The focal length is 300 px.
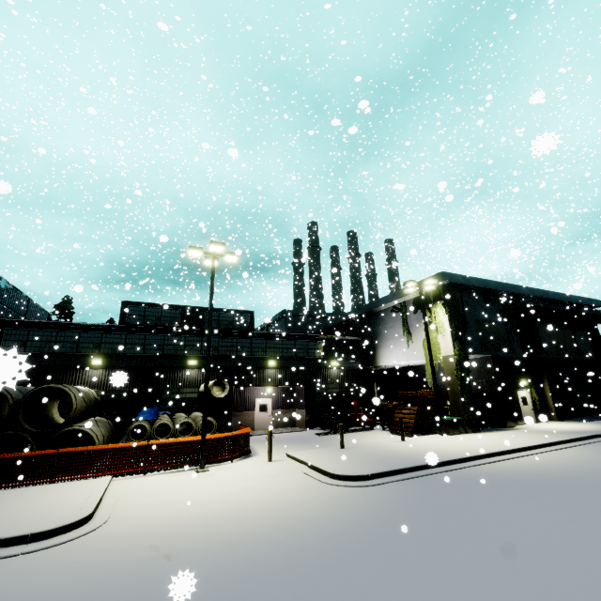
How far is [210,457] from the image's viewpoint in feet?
44.1

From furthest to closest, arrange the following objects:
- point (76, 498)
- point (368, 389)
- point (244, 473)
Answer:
point (368, 389) > point (244, 473) > point (76, 498)

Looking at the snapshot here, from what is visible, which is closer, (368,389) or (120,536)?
(120,536)

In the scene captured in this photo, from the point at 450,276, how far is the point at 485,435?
10.3 m

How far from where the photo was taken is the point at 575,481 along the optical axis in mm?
10016

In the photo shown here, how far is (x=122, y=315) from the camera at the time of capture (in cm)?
2383

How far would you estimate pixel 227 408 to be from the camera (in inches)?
879

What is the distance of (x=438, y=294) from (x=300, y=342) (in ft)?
38.5

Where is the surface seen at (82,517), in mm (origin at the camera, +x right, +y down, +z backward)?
(-5551, 5528, -7641)

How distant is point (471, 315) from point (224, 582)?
75.7 feet

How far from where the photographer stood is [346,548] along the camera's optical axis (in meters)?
6.24

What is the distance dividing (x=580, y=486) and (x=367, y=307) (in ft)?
65.3

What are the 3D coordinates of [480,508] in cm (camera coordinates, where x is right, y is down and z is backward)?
(482, 557, -805)

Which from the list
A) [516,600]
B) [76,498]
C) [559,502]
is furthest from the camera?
[76,498]

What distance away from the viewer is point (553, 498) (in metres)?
8.60

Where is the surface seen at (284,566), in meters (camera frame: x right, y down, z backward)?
(-0.31, 5.02, -5.67)

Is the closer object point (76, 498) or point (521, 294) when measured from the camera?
point (76, 498)

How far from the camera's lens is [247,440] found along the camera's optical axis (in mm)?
15906

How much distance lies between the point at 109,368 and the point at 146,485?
1191cm

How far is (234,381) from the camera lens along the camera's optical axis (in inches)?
908

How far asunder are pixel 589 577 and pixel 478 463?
7.98 meters

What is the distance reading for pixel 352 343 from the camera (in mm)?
28547

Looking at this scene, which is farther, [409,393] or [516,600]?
[409,393]
